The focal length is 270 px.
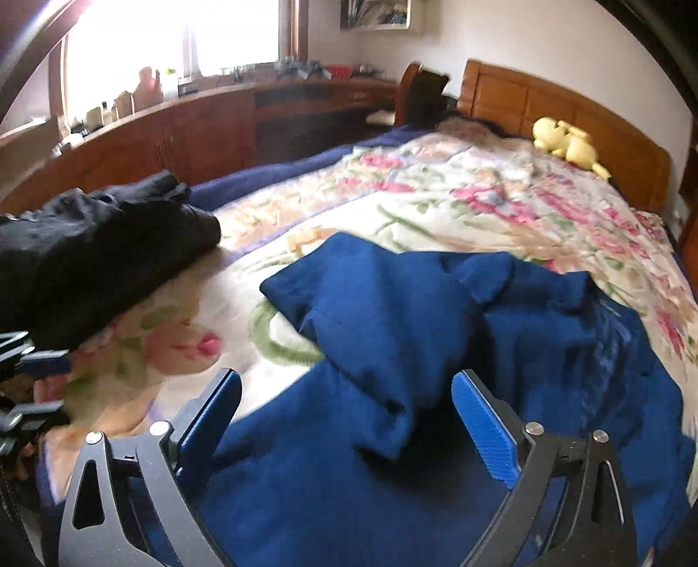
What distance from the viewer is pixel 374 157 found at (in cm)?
66.3

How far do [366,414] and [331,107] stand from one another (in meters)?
1.424

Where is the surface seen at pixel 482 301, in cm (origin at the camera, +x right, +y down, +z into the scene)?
(13.7, 0.5, 25.3)

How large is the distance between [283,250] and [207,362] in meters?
0.175

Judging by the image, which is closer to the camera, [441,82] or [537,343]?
[537,343]

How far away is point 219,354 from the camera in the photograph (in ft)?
0.724

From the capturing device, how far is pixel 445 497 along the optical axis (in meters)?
0.130

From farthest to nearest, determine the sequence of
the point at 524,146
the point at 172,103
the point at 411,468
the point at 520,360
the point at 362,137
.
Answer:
the point at 362,137
the point at 524,146
the point at 172,103
the point at 520,360
the point at 411,468

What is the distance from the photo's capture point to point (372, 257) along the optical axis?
267mm

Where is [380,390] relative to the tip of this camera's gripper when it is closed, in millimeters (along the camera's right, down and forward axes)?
(20, 28, 46)

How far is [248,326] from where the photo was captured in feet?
0.800

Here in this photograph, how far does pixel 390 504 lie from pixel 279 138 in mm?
1277

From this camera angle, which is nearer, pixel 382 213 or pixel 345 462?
pixel 345 462

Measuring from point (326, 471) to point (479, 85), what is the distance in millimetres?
1819

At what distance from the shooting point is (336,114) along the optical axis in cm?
117.5

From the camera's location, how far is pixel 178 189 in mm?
267

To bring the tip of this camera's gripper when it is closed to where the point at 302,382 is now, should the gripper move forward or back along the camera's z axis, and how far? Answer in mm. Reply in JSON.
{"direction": "forward", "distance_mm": 62}

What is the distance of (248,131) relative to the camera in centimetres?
88.5

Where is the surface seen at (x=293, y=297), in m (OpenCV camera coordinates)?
(-0.053, 0.001, 0.260)

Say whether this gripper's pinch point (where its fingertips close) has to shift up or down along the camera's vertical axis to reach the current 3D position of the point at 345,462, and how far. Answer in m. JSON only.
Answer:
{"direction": "down", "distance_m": 0.070}

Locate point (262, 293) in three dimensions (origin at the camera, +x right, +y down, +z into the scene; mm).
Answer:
(-91, -3, 275)

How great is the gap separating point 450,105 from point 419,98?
496 millimetres

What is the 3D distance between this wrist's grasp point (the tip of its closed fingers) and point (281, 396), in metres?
0.081

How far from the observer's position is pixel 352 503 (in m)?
0.129

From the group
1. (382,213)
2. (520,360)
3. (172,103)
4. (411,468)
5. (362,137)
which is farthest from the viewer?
(362,137)

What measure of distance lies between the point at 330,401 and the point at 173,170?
97.8cm
